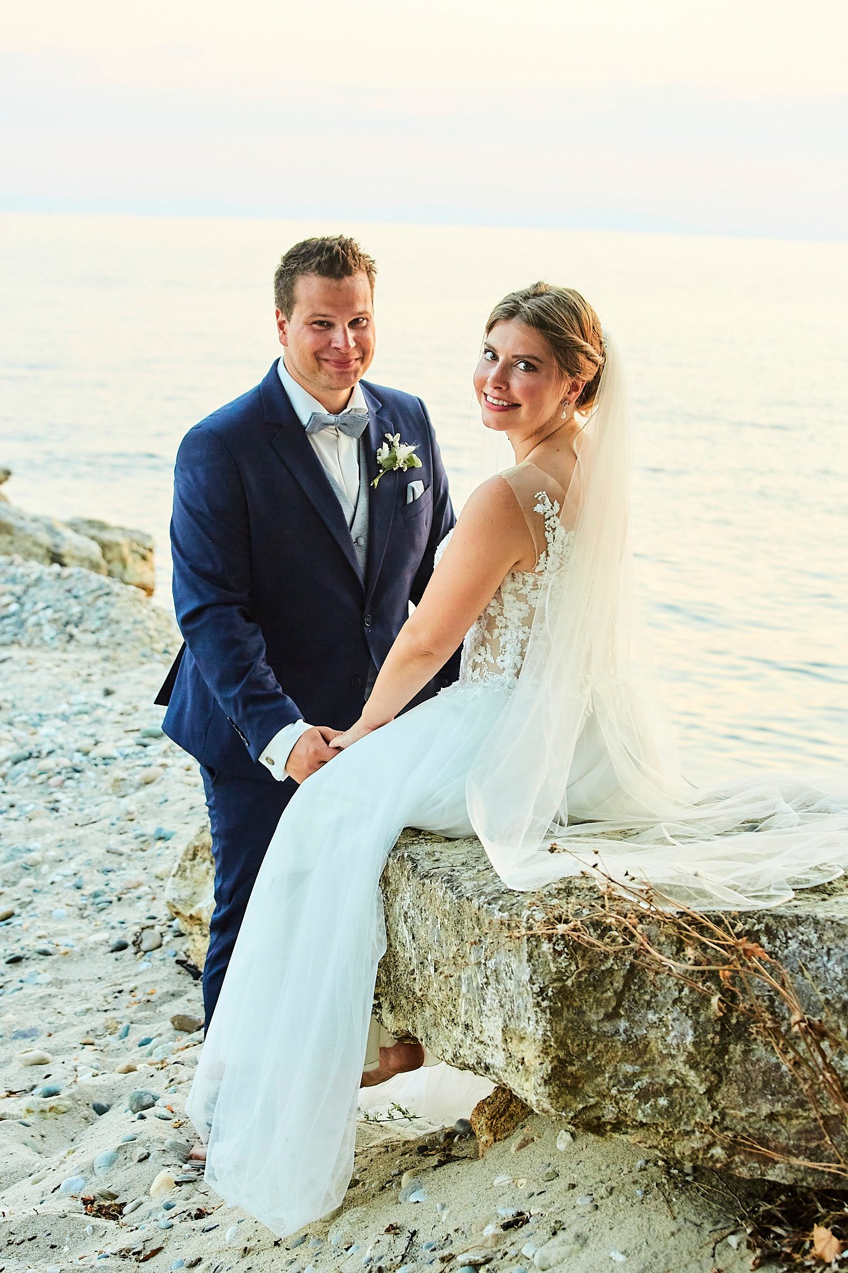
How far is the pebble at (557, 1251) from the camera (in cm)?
258.4
